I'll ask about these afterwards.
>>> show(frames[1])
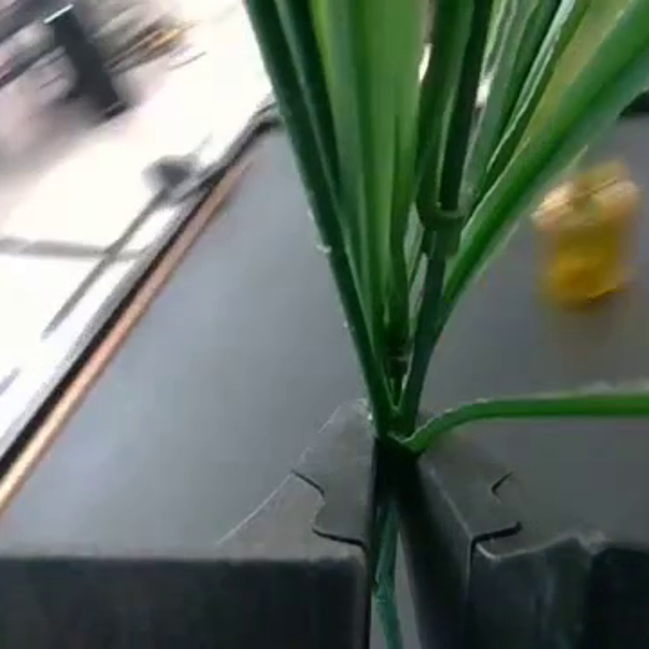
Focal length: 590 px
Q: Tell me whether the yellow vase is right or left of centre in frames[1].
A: right
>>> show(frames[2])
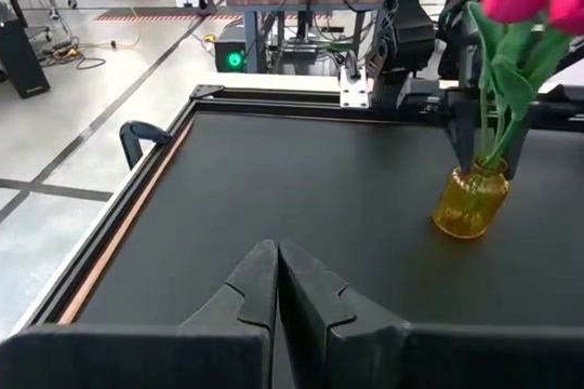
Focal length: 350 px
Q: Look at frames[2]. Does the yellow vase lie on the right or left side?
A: right
